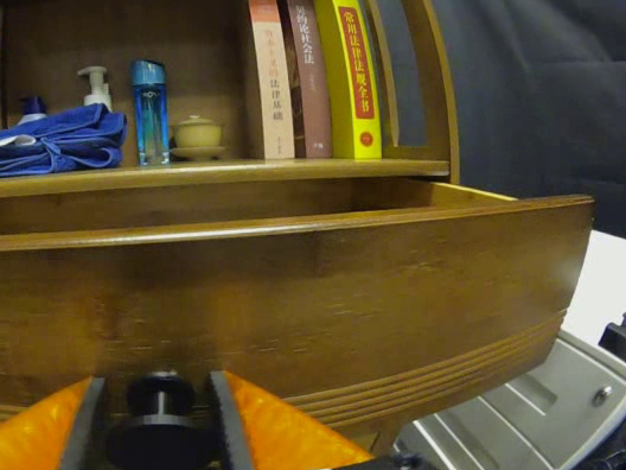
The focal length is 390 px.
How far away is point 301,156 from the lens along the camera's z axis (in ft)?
1.716

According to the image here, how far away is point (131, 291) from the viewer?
0.406ft

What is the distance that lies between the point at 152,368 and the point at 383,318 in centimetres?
10.1

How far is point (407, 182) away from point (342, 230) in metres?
0.266

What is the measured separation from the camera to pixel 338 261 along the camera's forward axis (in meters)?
0.152

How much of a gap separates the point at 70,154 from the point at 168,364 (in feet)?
1.069

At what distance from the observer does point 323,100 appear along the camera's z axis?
507 mm

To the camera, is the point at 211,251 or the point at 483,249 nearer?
the point at 211,251

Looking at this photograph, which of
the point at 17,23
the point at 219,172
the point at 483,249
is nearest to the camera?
the point at 483,249

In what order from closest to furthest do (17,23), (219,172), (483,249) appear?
(483,249) → (219,172) → (17,23)

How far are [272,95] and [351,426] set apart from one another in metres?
0.443

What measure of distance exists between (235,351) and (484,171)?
1329mm

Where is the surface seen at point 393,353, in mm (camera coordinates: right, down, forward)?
(43, 62, 178)

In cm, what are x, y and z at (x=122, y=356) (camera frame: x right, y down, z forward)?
(-6.9, 5.5, 12.9)

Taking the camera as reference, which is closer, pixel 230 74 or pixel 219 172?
pixel 219 172

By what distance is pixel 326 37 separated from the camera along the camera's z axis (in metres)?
0.470

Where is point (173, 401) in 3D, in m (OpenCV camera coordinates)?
(-0.048, 0.075, 0.130)

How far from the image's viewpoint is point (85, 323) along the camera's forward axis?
0.120 metres

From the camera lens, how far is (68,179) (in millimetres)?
251

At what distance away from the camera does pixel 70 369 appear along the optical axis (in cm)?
12.2

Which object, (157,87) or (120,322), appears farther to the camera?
(157,87)

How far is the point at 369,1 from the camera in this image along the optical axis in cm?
42.1

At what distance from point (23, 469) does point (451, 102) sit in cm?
41.3
